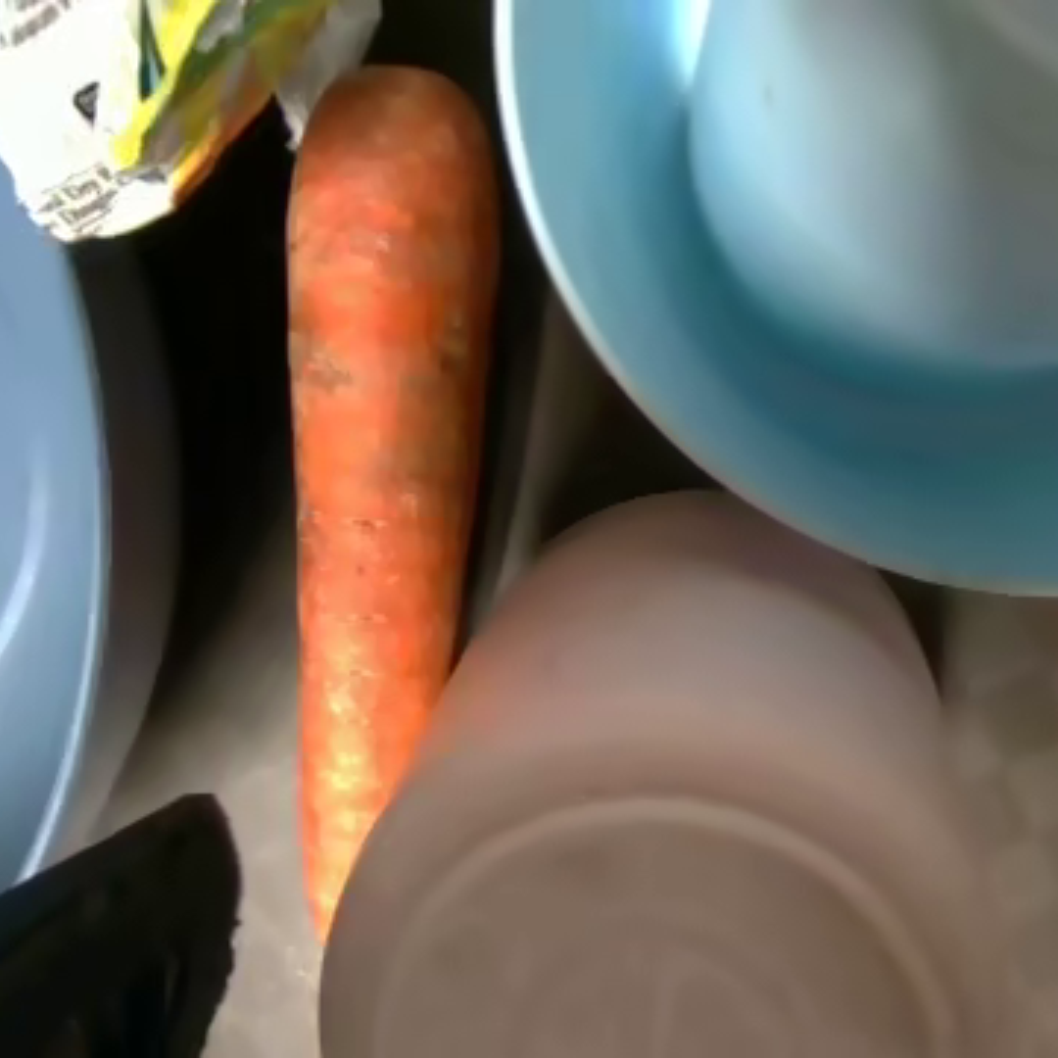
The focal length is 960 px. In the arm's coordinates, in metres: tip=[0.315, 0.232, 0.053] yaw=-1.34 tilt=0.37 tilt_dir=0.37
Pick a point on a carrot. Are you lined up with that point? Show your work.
Carrot: pixel (395, 171)
Where the gripper would land: (668, 875)
Error right in the image ≈ -0.037 m
Error up in the image ≈ 0.078 m
Image right, in the arm's axes = (cos(yaw), sin(yaw)) = (cos(-1.34), sin(-1.34)) = (0.229, -0.973)
Image up, in the arm's axes = (-sin(yaw), cos(yaw)) = (0.973, 0.229)
Move = error right × image right + error up × image up = -0.037 × (0.229, -0.973) + 0.078 × (0.973, 0.229) = (0.067, 0.054) m
Target = tip + move = (0.315, 0.232) + (0.067, 0.054) = (0.382, 0.286) m
Length of the move = √(0.067² + 0.054²) = 0.086 m
Lined up (within 0.02 m)? 0.086 ≥ 0.02, so no
